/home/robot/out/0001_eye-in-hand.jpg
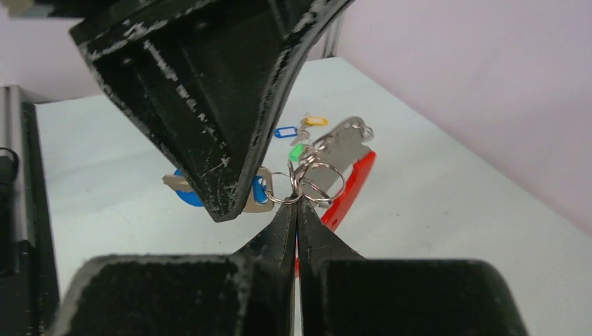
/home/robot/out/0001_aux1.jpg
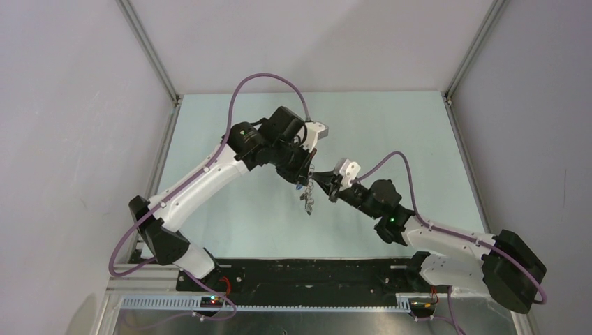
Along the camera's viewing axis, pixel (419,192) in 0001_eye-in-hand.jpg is 51 centimetres out.
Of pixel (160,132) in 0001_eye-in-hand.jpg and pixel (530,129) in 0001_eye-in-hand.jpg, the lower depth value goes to pixel (160,132) in 0001_eye-in-hand.jpg.
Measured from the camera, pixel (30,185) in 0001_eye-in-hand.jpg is 41 centimetres away.
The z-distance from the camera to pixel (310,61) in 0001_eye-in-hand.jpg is 81 centimetres.
